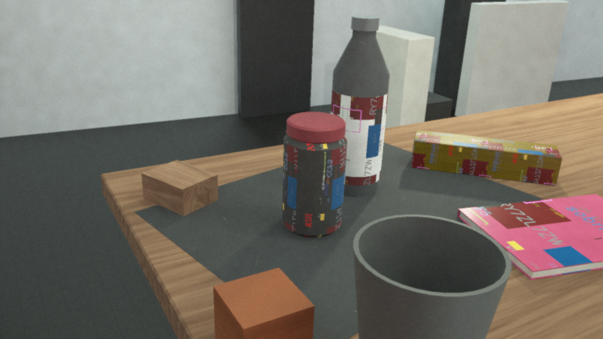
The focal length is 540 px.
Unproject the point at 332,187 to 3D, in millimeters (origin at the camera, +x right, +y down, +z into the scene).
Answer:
(30, 17, 521)

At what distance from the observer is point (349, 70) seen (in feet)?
1.914

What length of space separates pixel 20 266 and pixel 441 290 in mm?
1768

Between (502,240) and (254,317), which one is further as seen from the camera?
(502,240)

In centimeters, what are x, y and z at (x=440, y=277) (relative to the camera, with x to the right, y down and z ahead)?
(9.2, 7.2, 36.1)

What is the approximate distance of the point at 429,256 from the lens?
1.185ft

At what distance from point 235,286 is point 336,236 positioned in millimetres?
189

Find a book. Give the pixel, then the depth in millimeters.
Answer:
(545,233), 547 millimeters

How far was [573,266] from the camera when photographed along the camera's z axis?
494mm

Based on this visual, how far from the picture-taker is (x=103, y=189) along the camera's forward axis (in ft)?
2.193

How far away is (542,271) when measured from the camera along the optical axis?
48.8 cm

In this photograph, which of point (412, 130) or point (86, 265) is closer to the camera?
point (412, 130)

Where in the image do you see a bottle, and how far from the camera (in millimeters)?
[362,105], 590 millimeters

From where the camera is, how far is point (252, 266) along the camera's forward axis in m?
0.492

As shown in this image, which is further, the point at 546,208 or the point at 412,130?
the point at 412,130

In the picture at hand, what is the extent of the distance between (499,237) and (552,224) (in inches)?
2.89

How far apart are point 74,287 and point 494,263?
1624mm

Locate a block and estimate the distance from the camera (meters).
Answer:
(180,187), 0.569 meters

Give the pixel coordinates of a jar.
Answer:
(313,173)

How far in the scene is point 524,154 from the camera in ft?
2.220

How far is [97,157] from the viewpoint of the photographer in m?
2.677
